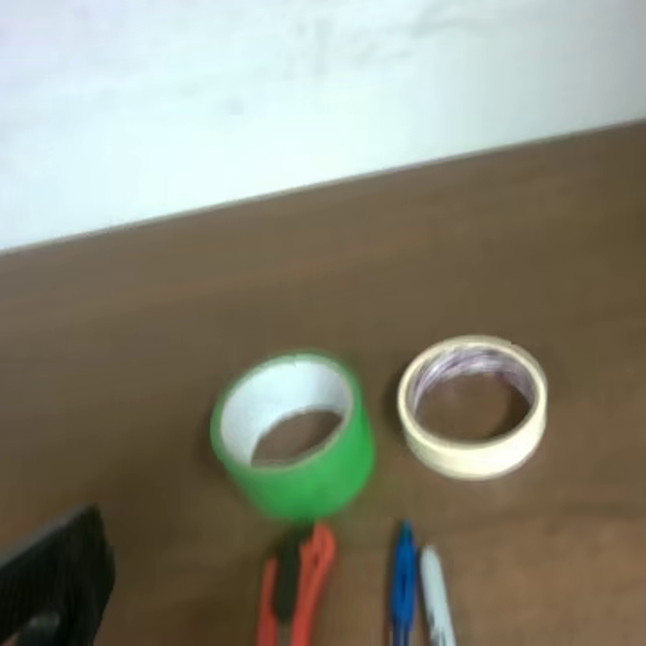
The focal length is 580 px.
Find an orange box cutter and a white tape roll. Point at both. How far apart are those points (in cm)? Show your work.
Orange box cutter: at (295, 575), depth ≈ 30.9 cm
White tape roll: at (465, 356), depth ≈ 39.4 cm
Gap in the image plane ≈ 15.1 cm
Depth gap = 39.4 - 30.9 = 8.5 cm
Total distance = √(gap in the image plane² + depth gap²) = √(15.1² + 8.5²) = 17.3 cm
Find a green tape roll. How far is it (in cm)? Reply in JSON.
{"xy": [298, 490], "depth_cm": 32.0}
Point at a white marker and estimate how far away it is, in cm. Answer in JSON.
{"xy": [438, 616], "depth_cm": 28.4}
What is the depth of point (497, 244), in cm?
50.0
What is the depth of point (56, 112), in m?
0.538
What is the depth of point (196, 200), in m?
0.618
